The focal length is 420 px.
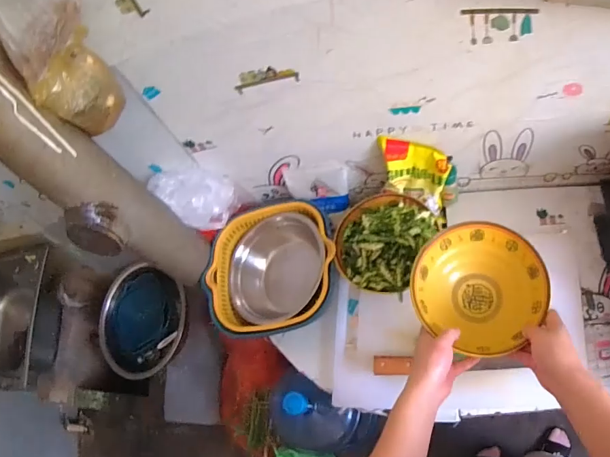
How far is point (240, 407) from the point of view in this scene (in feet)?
4.197

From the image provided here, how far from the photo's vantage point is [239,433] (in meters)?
1.264

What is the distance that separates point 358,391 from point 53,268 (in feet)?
3.548

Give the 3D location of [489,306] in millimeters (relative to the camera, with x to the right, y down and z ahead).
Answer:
(259, 110, 543)

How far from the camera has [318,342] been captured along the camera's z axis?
2.521 ft

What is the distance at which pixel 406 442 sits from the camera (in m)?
0.393

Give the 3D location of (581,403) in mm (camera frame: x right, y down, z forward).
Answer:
(272, 176, 327)

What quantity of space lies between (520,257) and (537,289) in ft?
0.178

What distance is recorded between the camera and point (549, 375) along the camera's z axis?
379mm

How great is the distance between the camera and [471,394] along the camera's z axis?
64.3cm

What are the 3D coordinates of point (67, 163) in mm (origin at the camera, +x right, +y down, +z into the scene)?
(-325, -94, 495)

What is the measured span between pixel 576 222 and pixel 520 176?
0.474 feet

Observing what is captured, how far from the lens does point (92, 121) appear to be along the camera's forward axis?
0.497 meters

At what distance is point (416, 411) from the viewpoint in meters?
0.411

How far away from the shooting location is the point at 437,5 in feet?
1.420
